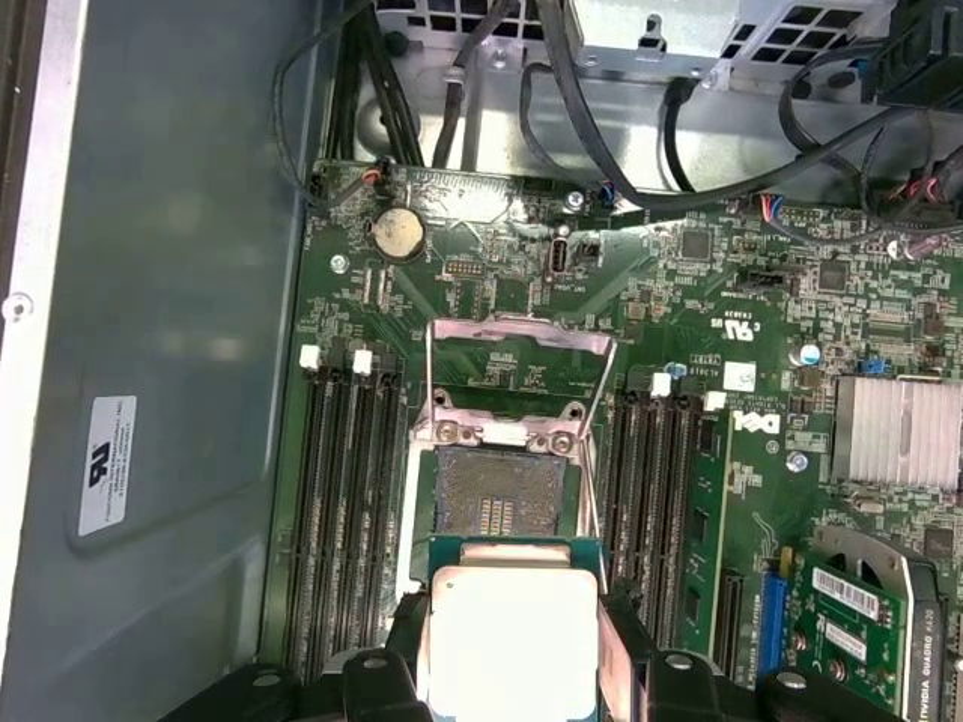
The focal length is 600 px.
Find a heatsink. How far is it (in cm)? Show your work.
Position in the image: (896, 429)
Opposite edges: (895, 483), (903, 381)
Size in the image = √((903 - 895)² + (483 - 381)²) = 102 px
True size ≈ 4.1 cm
Distance from the camera = focal length · true size / size in the image = 600 · 4.1 / 102 = 24.1 cm
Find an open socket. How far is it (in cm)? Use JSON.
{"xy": [497, 488], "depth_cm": 24.1}
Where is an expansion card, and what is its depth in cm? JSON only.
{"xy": [880, 609], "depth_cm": 17.9}
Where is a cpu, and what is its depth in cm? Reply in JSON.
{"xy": [512, 634], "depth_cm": 14.9}
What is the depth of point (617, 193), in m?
0.247
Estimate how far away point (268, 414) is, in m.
0.235
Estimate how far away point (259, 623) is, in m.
0.242
